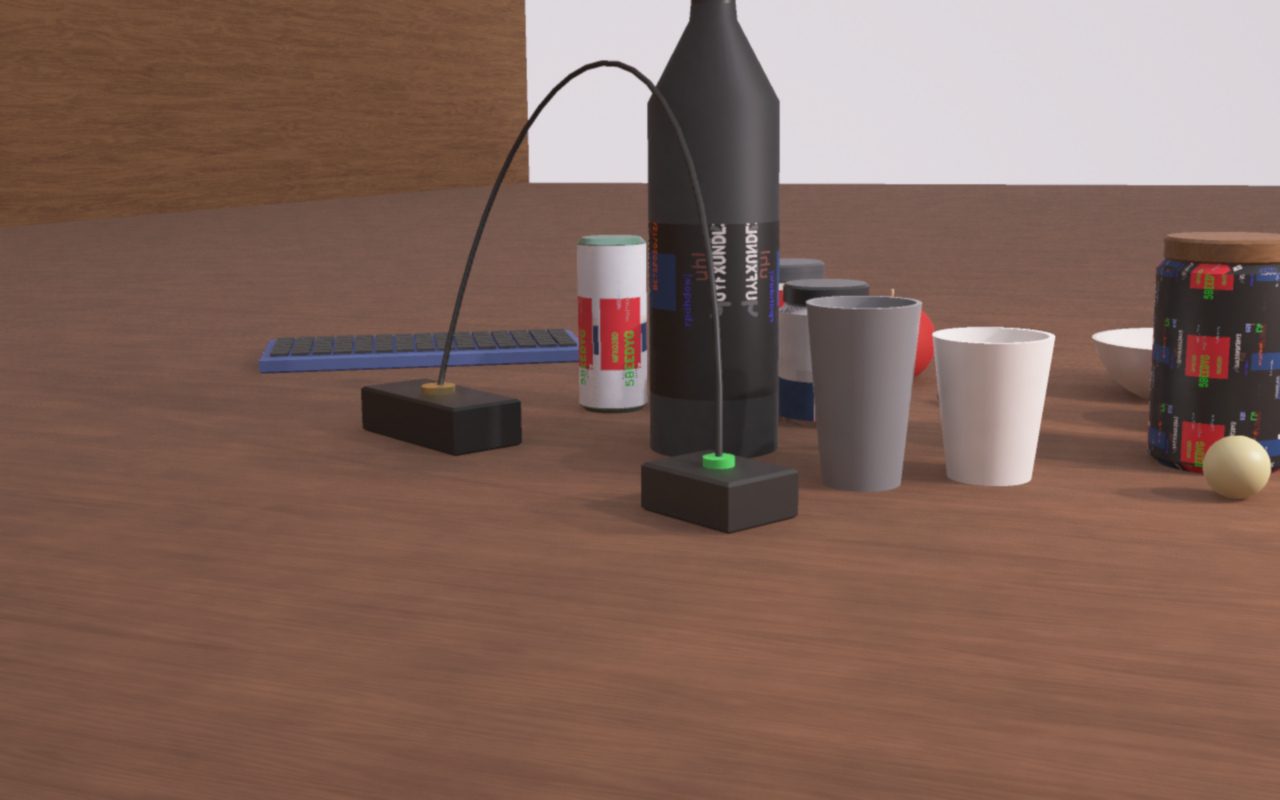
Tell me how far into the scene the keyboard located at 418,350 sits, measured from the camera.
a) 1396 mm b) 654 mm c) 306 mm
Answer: a) 1396 mm
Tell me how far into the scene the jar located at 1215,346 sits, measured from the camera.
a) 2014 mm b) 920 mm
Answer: b) 920 mm
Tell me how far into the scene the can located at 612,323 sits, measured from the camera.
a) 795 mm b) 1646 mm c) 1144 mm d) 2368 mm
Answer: c) 1144 mm
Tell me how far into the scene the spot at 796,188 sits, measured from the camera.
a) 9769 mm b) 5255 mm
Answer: b) 5255 mm
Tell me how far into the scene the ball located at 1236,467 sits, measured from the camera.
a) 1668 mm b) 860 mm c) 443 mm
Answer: b) 860 mm
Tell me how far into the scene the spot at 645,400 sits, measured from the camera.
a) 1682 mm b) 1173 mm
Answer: b) 1173 mm
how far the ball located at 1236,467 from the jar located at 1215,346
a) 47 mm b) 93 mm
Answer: b) 93 mm
